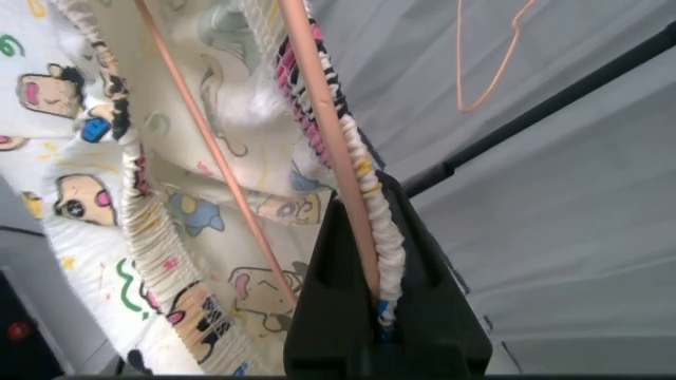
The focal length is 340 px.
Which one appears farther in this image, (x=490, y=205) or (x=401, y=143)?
(x=401, y=143)

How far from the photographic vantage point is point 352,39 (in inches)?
54.87

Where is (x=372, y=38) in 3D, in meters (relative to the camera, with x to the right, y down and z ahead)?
(0.141, -0.588, 1.325)

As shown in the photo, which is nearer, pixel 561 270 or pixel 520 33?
pixel 520 33

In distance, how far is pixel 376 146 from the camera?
4.887 ft

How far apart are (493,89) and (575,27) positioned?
0.857 ft

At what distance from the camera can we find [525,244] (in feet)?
4.047

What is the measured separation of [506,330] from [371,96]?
44.97 inches

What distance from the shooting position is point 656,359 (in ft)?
3.620

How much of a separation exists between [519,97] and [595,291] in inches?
27.11

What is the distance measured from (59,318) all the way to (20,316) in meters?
0.057

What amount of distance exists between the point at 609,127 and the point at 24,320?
1373mm

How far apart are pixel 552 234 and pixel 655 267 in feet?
0.873

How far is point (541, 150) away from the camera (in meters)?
1.043

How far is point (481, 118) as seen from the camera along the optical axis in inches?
45.26

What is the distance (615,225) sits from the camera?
100.8 cm

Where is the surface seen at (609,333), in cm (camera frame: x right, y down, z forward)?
(90.7, 47.4, 111.5)

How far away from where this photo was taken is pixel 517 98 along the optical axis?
1049 millimetres

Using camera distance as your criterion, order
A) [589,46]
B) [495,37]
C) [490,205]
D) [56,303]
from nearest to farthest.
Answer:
[56,303], [589,46], [495,37], [490,205]

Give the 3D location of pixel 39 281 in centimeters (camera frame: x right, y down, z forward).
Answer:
(-55.5, 17.2, 63.2)

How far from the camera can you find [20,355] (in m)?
0.581

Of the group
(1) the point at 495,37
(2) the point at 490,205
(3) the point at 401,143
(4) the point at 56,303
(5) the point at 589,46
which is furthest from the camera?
(3) the point at 401,143

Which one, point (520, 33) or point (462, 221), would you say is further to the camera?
point (462, 221)
